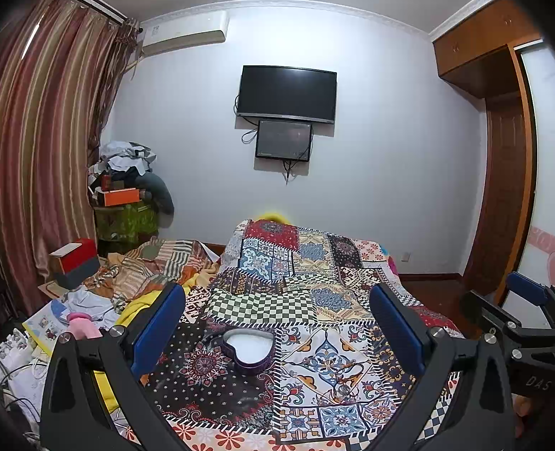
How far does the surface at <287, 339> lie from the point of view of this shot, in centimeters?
41.8 centimeters.

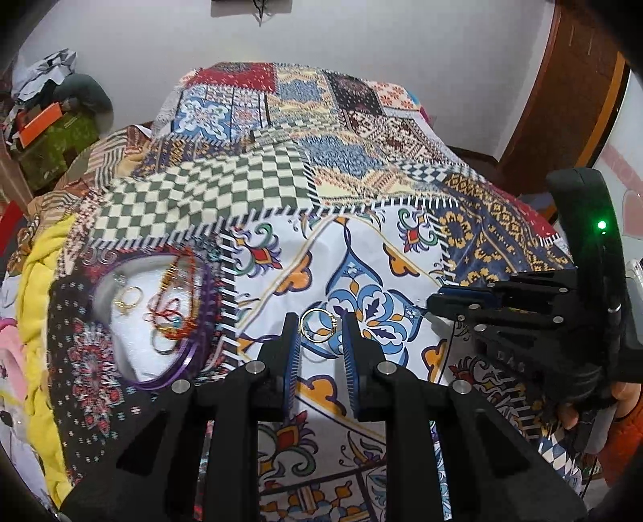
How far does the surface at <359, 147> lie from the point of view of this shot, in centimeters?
34.7 centimeters.

